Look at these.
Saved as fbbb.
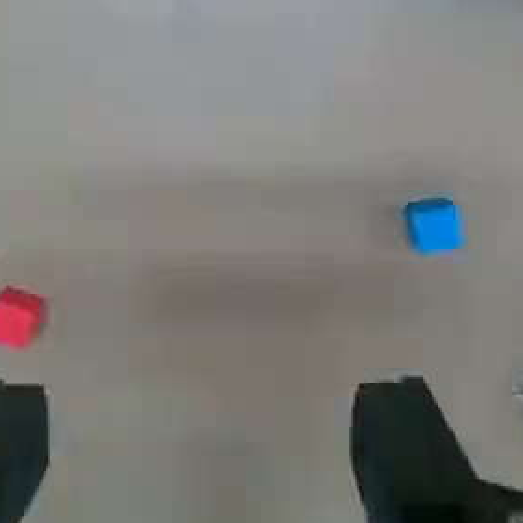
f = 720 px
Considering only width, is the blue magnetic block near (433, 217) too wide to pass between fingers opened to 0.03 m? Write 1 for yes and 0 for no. 1
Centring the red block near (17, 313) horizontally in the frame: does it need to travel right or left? right
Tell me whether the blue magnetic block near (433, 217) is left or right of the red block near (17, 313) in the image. right
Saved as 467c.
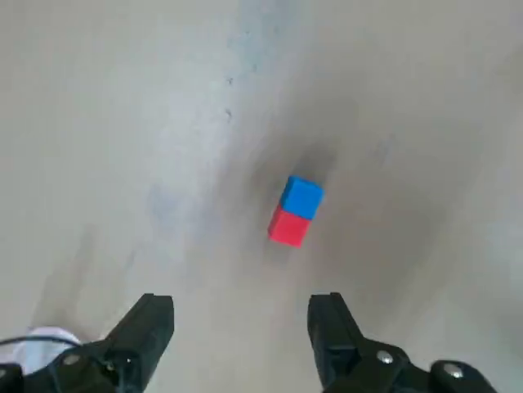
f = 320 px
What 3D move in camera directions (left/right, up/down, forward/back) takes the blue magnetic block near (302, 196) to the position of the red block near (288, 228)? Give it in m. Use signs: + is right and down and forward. [-0.015, 0.035, 0.008]
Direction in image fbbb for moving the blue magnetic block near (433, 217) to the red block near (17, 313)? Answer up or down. down
